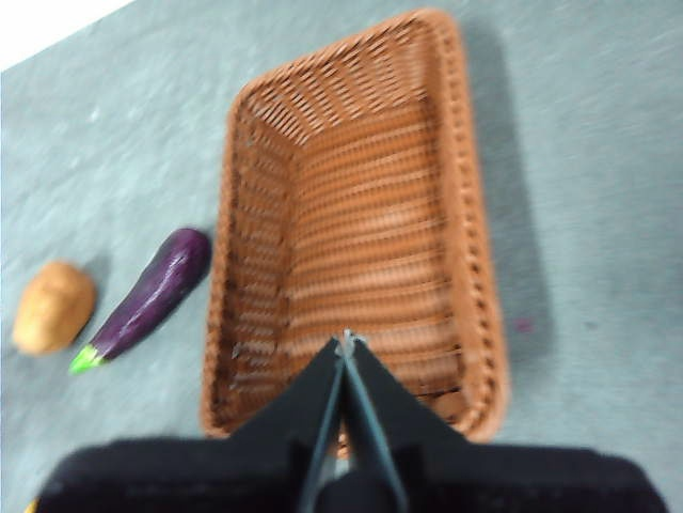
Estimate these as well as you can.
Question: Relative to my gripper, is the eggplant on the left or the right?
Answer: Looks like left.

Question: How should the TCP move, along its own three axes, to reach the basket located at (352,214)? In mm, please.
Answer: The gripper should go 3 mm to the right, 29 mm down and 231 mm forward.

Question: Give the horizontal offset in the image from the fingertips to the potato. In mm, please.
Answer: Approximately 276 mm to the left.

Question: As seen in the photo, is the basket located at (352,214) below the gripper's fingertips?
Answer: No.

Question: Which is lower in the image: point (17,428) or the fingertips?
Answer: In the image, point (17,428) appears lower than the fingertips.

